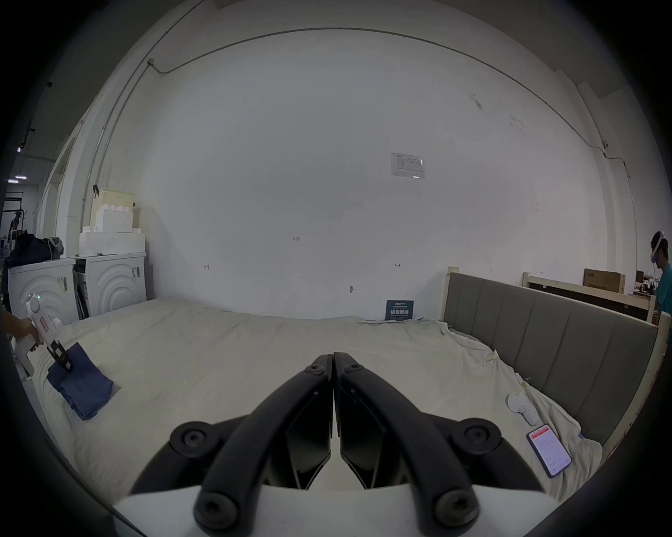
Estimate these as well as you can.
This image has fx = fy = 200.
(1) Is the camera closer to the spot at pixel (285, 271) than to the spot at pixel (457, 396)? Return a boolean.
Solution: false
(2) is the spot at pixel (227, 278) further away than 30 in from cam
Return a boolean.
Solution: true
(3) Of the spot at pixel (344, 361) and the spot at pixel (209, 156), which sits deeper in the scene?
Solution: the spot at pixel (209, 156)
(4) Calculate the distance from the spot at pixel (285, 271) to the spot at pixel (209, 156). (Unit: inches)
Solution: around 41.1 in
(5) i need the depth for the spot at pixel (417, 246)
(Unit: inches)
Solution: around 45.1 in
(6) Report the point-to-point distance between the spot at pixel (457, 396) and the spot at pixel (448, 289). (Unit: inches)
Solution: around 29.6 in
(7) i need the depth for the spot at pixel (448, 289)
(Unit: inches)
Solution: around 41.5 in
